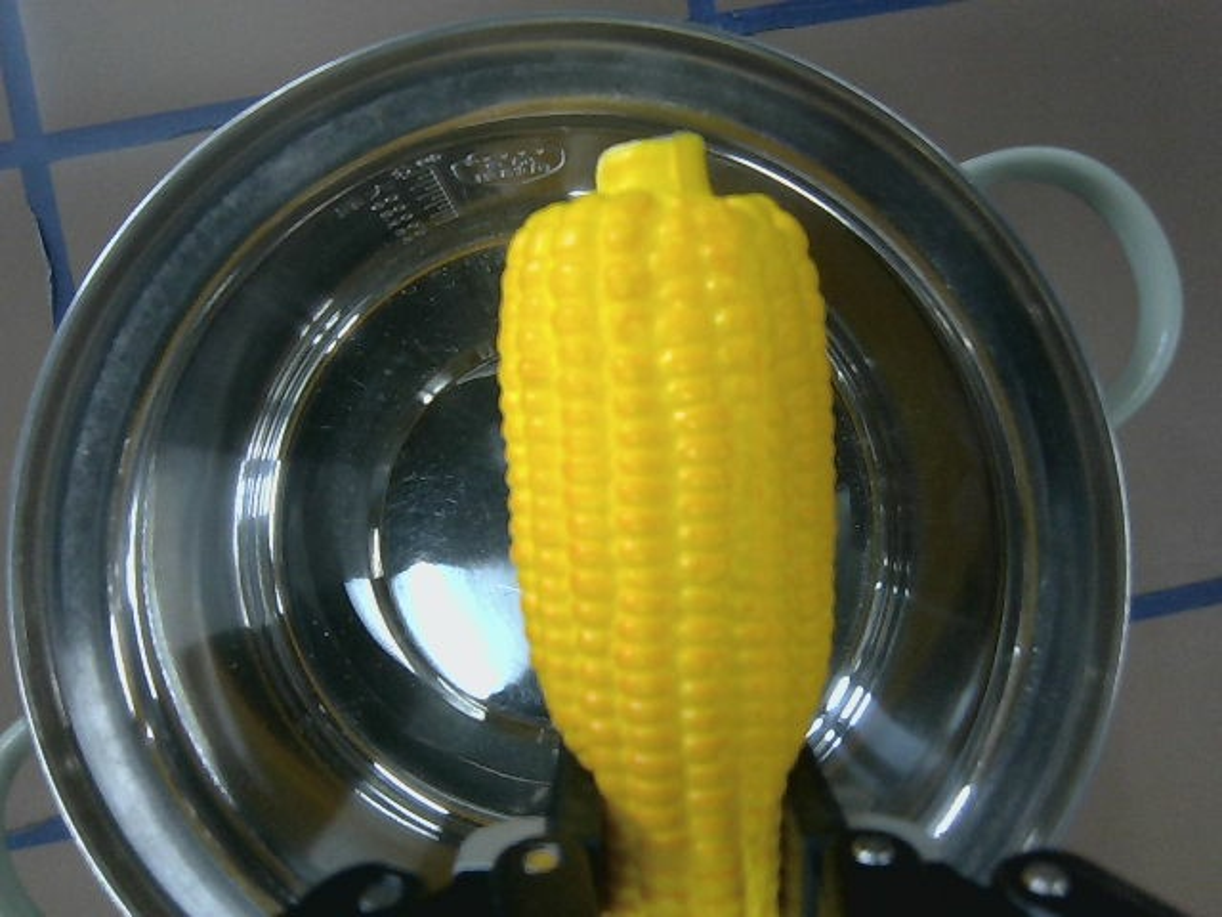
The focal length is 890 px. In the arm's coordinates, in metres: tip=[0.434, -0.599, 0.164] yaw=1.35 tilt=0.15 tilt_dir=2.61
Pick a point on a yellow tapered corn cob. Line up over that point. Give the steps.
Yellow tapered corn cob: pixel (669, 377)
Where the gripper would land: (681, 780)
Error right in the picture ≈ -0.005 m
Error up in the picture ≈ 0.068 m
Picture right, in the arm's axes = (cos(yaw), sin(yaw)) = (cos(1.35), sin(1.35)) = (0.219, 0.976)
Picture up, in the arm's axes = (-sin(yaw), cos(yaw)) = (-0.976, 0.219)
Move = error right * picture right + error up * picture up = -0.005 * (0.219, 0.976) + 0.068 * (-0.976, 0.219) = (-0.067, 0.010) m
Target = tip + move = (0.434, -0.599) + (-0.067, 0.010) = (0.367, -0.589) m
Distance to move = sqrt((-0.067)^2 + 0.010^2) = 0.068 m
Lined up to begin with (within 0.02 m)? 0.068 >= 0.02, so no
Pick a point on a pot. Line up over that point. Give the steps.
Pot: pixel (277, 682)
Where the gripper would land: (681, 780)
Error right in the picture ≈ -0.104 m
Error up in the picture ≈ 0.001 m
Picture right, in the arm's axes = (cos(yaw), sin(yaw)) = (cos(1.35), sin(1.35)) = (0.219, 0.976)
Picture up, in the arm's axes = (-sin(yaw), cos(yaw)) = (-0.976, 0.219)
Move = error right * picture right + error up * picture up = -0.104 * (0.219, 0.976) + 0.001 * (-0.976, 0.219) = (-0.024, -0.101) m
Target = tip + move = (0.434, -0.599) + (-0.024, -0.101) = (0.410, -0.700) m
Distance to move = sqrt((-0.024)^2 + (-0.101)^2) = 0.104 m
Lined up to begin with (within 0.02 m)? 0.104 >= 0.02, so no
